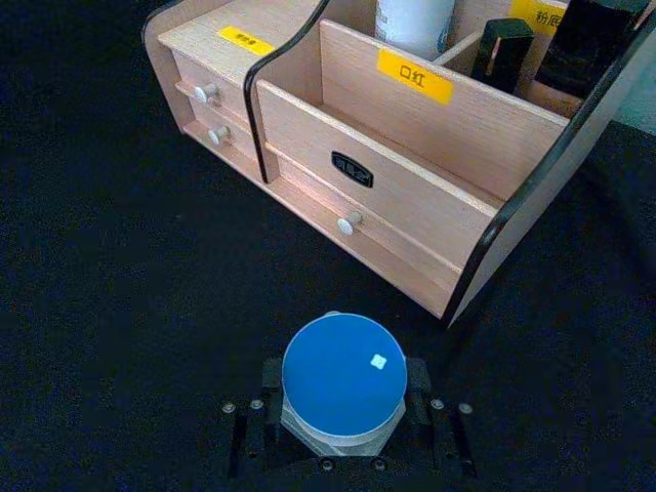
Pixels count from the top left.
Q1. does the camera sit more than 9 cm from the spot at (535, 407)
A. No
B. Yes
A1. B.

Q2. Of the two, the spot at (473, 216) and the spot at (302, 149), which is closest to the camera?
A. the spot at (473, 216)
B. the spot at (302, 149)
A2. A.

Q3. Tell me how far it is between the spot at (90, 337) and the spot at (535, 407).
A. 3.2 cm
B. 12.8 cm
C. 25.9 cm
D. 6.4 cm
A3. C.

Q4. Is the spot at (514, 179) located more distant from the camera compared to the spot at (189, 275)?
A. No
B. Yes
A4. A.

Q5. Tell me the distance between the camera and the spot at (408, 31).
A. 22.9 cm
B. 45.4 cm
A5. A.

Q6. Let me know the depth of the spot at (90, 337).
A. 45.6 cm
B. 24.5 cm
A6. B.

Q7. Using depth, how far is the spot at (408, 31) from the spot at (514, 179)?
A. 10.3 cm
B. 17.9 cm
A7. A.

